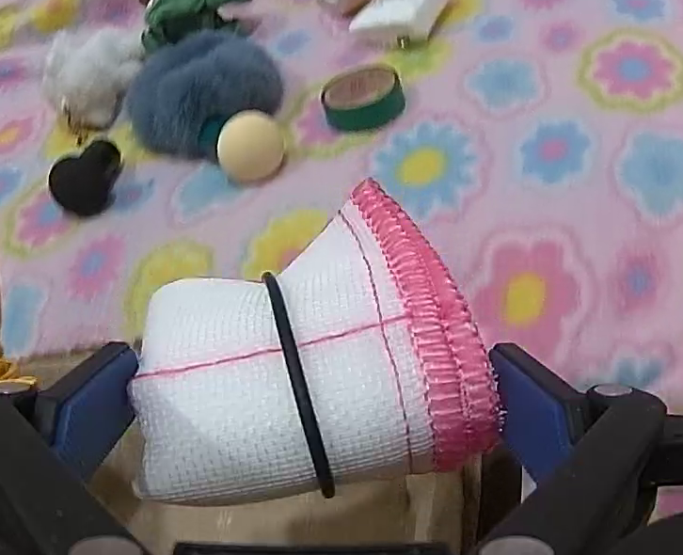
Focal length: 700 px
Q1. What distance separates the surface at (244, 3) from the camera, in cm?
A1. approximately 50.1 cm

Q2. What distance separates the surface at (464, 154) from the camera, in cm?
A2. approximately 36.4 cm

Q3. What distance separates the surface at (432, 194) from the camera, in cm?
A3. approximately 34.8 cm

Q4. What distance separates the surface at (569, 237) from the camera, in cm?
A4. approximately 31.1 cm

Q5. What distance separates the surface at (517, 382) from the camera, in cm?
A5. approximately 12.3 cm

